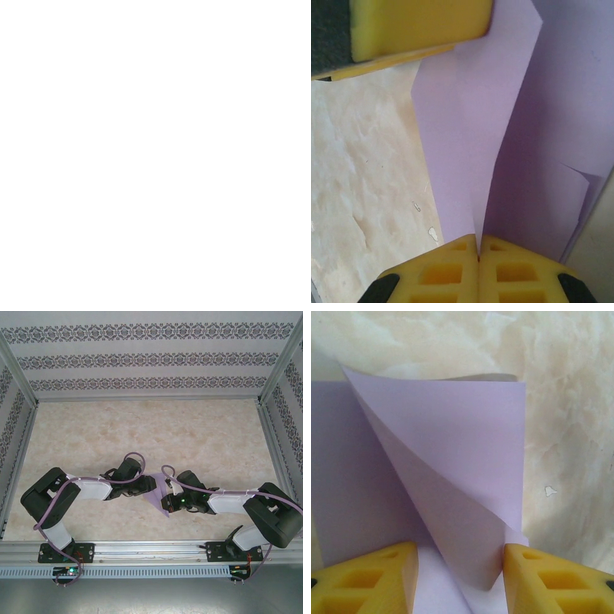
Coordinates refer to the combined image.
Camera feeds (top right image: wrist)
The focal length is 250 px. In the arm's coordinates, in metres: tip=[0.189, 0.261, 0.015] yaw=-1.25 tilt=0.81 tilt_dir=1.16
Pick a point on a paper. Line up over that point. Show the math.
Paper: pixel (576, 126)
Where the gripper would land: (486, 244)
Error right in the image ≈ 0.036 m
Error up in the image ≈ 0.043 m
Image right, in the arm's axes = (cos(yaw), sin(yaw)) = (cos(-1.25), sin(-1.25)) = (0.315, -0.949)
Image up, in the arm's axes = (-sin(yaw), cos(yaw)) = (0.949, 0.315)
Move = error right × image right + error up × image up = 0.036 × (0.315, -0.949) + 0.043 × (0.949, 0.315) = (0.052, -0.021) m
New position = tip + move = (0.189, 0.261) + (0.052, -0.021) = (0.241, 0.240) m
Distance to move = √(0.052² + (-0.021)²) = 0.056 m
Lined up before the move (within 0.02 m)? 0.056 ≥ 0.02, so no
